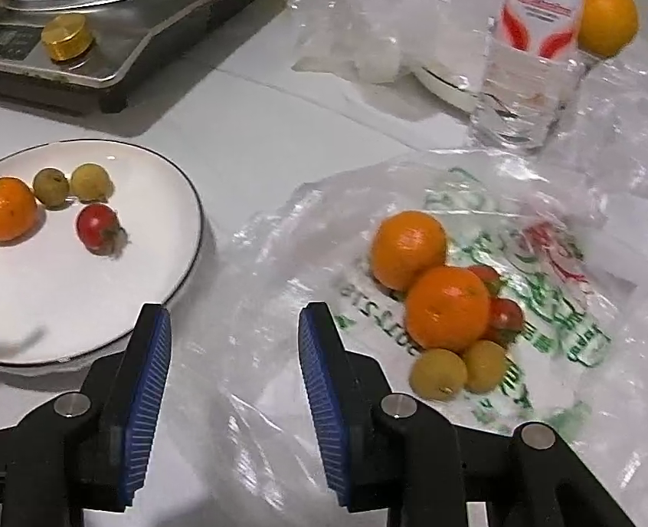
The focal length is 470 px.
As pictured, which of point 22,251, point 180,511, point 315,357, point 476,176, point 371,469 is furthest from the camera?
point 476,176

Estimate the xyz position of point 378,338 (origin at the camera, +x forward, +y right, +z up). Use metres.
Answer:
(0.251, 0.030, -0.040)

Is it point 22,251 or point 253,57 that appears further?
point 253,57

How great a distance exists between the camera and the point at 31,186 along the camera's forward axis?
10.58 inches

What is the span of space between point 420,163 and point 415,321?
0.10 metres

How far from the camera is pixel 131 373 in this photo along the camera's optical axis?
0.09 metres

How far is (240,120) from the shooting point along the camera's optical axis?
0.38 m

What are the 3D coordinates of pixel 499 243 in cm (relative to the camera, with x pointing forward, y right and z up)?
(28.9, 11.3, 1.0)

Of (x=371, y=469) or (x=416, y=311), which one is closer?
(x=371, y=469)

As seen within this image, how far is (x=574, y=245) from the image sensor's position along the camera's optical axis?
0.870 ft

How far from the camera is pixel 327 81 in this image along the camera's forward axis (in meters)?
0.44

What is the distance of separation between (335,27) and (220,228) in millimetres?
243

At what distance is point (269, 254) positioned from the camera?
0.738ft

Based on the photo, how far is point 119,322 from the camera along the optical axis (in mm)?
225

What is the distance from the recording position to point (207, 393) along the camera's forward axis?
21.4cm

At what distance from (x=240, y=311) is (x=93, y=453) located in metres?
0.15

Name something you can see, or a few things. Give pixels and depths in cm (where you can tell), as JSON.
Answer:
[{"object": "white plate", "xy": [117, 304], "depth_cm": 23.3}, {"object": "induction cooker", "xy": [117, 36], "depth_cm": 30.7}, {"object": "clear plastic bag", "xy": [547, 274]}, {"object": "water bottle", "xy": [535, 21]}, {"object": "red tomato", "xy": [96, 225], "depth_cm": 23.9}]

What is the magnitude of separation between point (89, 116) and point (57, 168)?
0.356 ft
